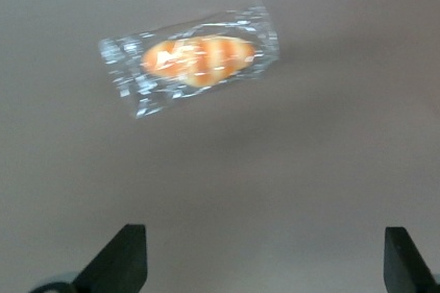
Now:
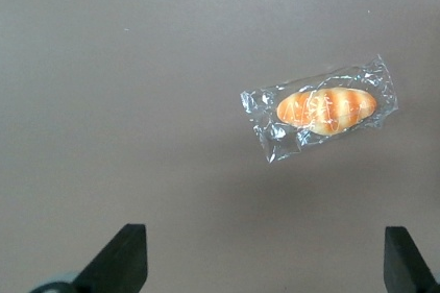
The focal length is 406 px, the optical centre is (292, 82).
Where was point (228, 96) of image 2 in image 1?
[85, 44]
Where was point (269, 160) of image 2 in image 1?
[137, 114]
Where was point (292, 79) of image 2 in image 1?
[160, 26]
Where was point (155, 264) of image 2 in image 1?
[13, 228]
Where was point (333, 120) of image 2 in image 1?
[205, 72]
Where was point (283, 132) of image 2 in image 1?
[150, 85]
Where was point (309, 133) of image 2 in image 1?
[179, 86]
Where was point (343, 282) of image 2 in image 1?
[223, 233]
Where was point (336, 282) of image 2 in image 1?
[216, 233]
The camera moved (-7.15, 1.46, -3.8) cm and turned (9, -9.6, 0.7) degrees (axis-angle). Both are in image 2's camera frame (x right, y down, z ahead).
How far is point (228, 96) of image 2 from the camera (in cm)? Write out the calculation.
Match in image 1: (85, 44)
Lens distortion: small
With the camera's turn undone = (85, 44) rotated by (-9, 9.6, -0.7) degrees = (165, 110)
Shift in x = 165 − 228 = -63 px
Pixels from centre = 165 − 292 = -127 px
Depth = (focal length × move right − pixels from centre × move ahead) ÷ shift = (406 × (-7.15) − (-127) × (-3.8)) ÷ (-63) = (-2902.9 − 482.6) ÷ (-63) = -3385.5 ÷ (-63) = 53.7 cm
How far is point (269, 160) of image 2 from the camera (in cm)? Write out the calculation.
Match in image 1: (137, 114)
Lens distortion: small
With the camera's turn undone = (137, 114) rotated by (-9, 9.6, -0.7) degrees = (209, 178)
Shift in x = 209 − 269 = -60 px
Pixels from centre = 209 − 292 = -83 px
Depth = (focal length × move right − pixels from centre × move ahead) ÷ shift = (406 × (-7.15) − (-83) × (-3.8)) ÷ (-60) = (-2902.9 − 315.4) ÷ (-60) = -3218.3 ÷ (-60) = 53.6 cm
